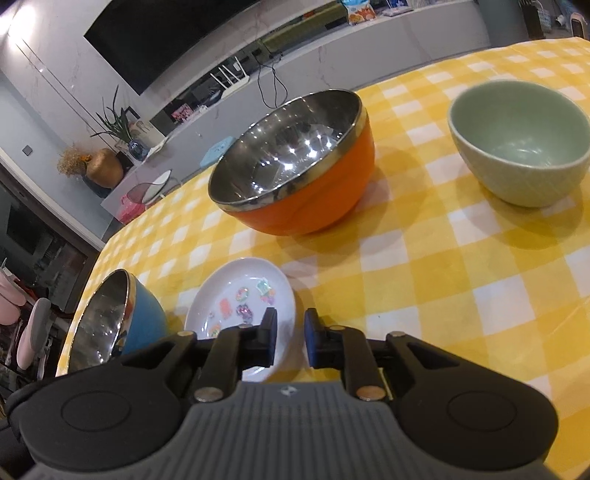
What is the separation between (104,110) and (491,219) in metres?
2.357

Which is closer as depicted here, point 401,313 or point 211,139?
point 401,313

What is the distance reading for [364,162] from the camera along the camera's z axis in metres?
0.164

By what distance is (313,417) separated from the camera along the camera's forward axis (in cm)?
4.9

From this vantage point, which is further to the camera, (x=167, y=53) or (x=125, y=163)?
(x=125, y=163)

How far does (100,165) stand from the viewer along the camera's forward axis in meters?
1.764

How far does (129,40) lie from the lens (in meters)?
1.104

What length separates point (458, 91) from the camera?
0.727 ft

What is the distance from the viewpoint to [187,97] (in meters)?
1.575

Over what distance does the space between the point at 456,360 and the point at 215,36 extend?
182.0 centimetres

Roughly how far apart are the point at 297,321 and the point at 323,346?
0.217 ft

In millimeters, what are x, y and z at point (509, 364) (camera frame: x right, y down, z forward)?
(105, 55, 93)

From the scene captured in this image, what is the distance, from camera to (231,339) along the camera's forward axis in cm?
8.8

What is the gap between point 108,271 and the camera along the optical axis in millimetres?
469

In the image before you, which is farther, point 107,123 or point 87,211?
point 87,211

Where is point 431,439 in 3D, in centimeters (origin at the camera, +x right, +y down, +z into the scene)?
(2.8, 3.8, 4.0)

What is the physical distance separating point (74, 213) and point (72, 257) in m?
0.449

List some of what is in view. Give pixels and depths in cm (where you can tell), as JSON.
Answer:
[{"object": "chair", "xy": [33, 332]}, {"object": "potted plant", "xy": [117, 125], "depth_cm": 158.9}, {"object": "plate", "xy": [236, 291], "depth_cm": 18.9}, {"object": "orange bowl", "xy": [314, 199], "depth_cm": 15.7}, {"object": "tablecloth", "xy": [442, 277], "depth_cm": 14.1}]
